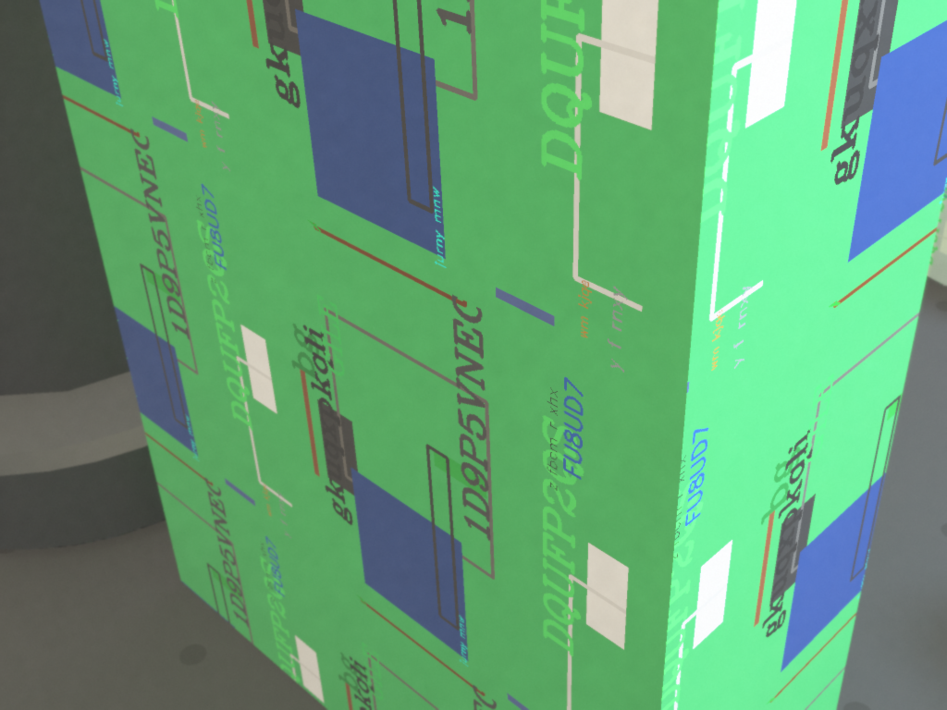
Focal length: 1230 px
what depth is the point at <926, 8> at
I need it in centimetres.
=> 16.3 cm.
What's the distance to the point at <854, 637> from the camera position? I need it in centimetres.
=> 31.1 cm.
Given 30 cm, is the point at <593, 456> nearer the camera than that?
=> Yep.
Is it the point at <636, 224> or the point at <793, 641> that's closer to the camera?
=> The point at <636, 224>.
